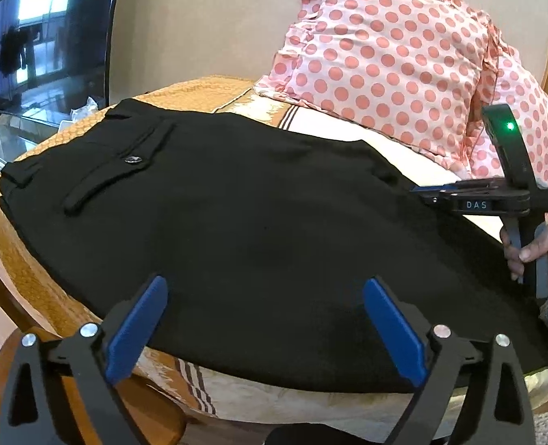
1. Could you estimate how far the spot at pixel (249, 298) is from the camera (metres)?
0.117 m.
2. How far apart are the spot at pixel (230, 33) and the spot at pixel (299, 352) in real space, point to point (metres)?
0.698 m.
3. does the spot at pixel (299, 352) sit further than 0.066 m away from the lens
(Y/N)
Y.
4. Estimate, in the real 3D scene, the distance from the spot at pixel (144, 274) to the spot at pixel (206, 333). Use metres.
0.041 m.
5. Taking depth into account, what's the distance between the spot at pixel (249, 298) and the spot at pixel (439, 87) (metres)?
0.548 m.
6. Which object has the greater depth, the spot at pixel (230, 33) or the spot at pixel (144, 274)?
The spot at pixel (230, 33).
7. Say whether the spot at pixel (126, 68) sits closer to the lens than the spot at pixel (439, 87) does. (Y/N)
N.
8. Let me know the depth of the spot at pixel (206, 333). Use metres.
0.100 m.
